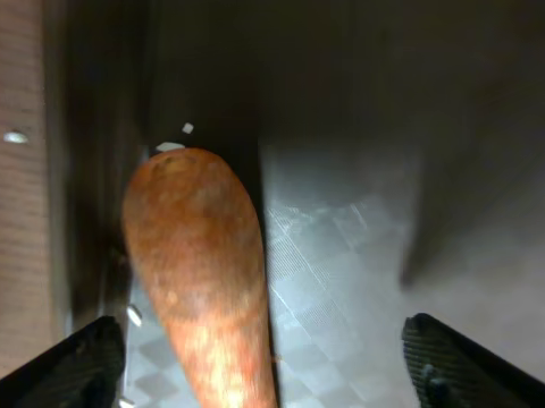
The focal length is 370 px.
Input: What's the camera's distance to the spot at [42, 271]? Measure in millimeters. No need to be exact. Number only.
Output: 102
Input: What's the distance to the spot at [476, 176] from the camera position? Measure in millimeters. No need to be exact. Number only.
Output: 88
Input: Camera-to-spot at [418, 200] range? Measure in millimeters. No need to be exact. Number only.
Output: 90
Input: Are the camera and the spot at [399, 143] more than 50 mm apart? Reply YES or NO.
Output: YES
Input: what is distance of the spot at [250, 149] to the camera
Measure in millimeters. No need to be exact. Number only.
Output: 83
